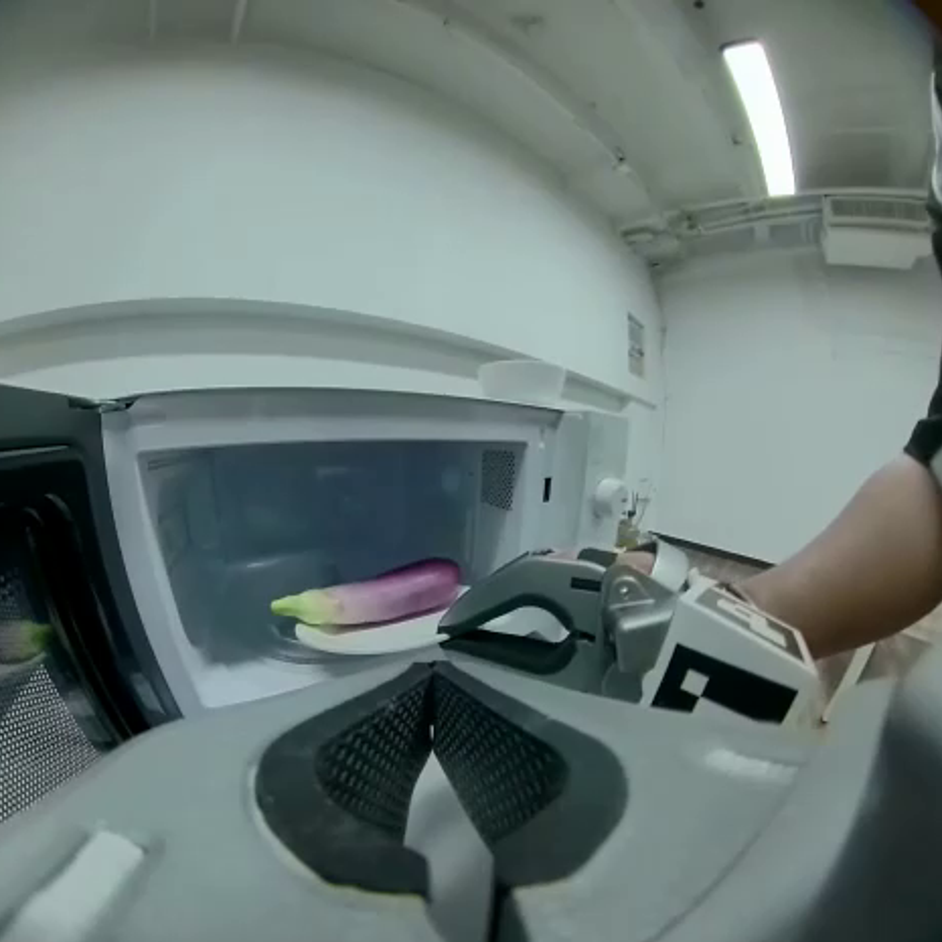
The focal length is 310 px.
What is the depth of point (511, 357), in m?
1.597
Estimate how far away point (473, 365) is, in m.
1.537
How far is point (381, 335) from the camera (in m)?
1.243
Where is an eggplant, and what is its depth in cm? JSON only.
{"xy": [416, 588], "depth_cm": 24.3}
